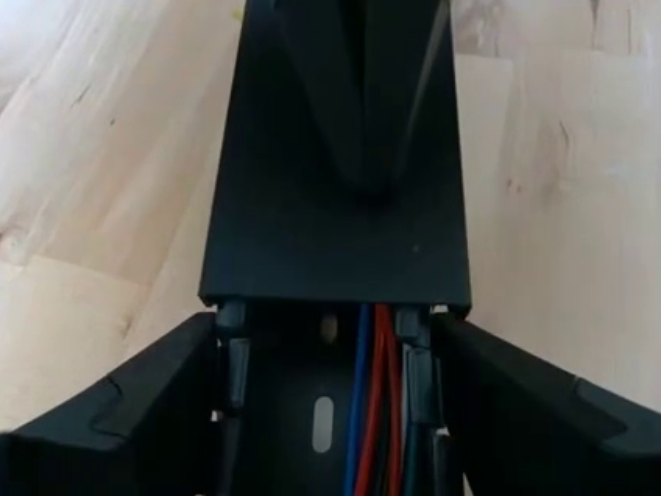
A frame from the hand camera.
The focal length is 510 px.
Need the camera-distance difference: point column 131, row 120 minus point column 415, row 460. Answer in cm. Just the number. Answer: 7.8
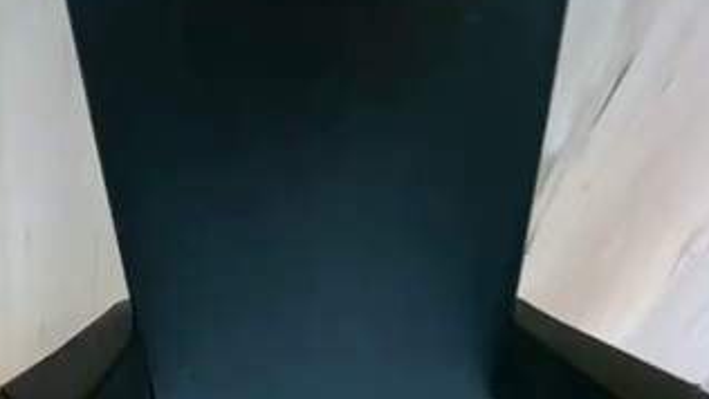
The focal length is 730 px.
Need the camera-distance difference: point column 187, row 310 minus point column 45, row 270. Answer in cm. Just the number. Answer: -6.2
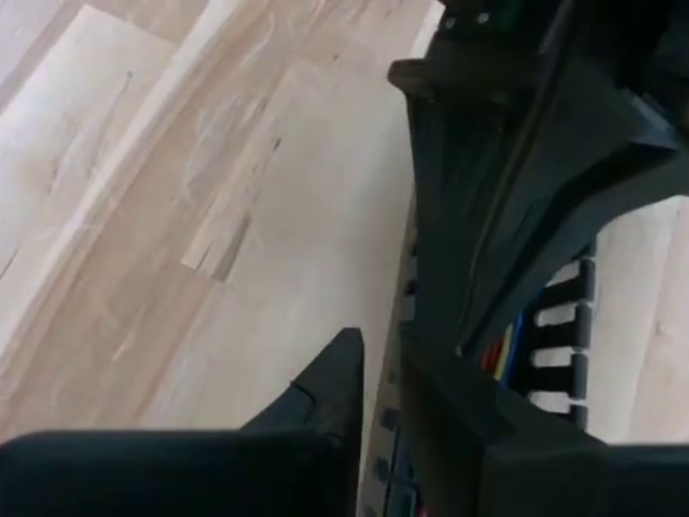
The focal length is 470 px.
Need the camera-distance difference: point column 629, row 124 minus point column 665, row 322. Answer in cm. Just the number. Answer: -7.0
